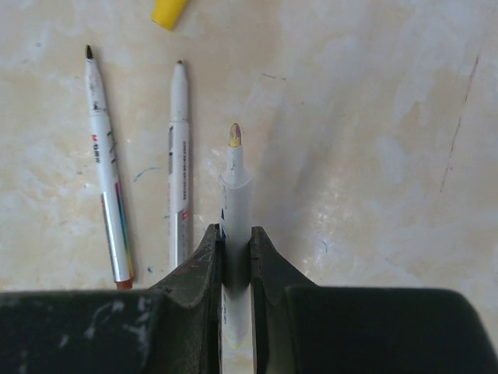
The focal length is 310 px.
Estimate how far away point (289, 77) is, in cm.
15.4
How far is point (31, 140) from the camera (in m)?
0.17
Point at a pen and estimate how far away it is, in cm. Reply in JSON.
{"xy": [104, 153], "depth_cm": 16.2}
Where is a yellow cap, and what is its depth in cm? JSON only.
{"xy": [166, 13], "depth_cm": 14.6}
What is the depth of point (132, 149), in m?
0.17
